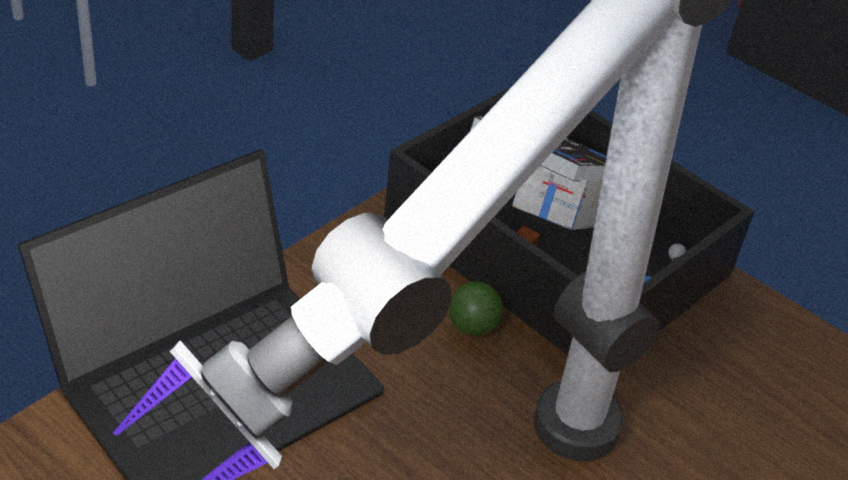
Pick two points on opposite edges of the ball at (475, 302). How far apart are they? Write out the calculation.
Real size ≈ 6.8 cm
Opposite edges: (475, 282), (475, 335)
Apparent size = 335 - 282 = 53 px
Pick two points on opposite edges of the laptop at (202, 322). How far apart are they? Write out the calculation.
Real size ≈ 32.3 cm
Opposite edges: (54, 367), (295, 294)
Apparent size = √((295 - 54)² + (367 - 294)²) = 252 px
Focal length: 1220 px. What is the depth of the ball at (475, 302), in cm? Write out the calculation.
Depth = focal length × real size / apparent size = 1220 × 6.8 / 53 = 156.5 cm
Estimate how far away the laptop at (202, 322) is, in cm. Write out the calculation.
Depth = focal length × real size / apparent size = 1220 × 32.3 / 252 = 156.4 cm
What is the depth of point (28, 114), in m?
3.075
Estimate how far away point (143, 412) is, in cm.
101.6
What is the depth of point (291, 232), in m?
2.844
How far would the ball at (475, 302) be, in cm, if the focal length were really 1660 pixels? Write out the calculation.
Depth = focal length × real size / apparent size = 1660 × 6.8 / 53 = 213.0 cm
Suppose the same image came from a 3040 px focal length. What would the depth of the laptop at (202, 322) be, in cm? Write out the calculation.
Depth = focal length × real size / apparent size = 3040 × 32.3 / 252 = 389.7 cm
